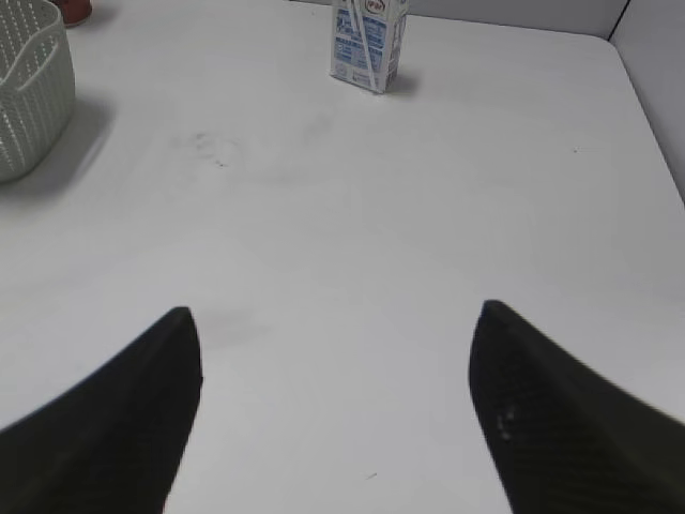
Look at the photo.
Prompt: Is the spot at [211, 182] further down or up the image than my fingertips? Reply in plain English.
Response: In the image, the spot at [211, 182] appears further up.

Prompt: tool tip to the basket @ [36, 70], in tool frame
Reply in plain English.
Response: 22.5 cm to the left, 2.2 cm up and 32.7 cm forward in the hand's frame.

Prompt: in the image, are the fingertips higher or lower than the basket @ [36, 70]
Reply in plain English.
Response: In the image, the fingertips appear lower than the basket @ [36, 70].

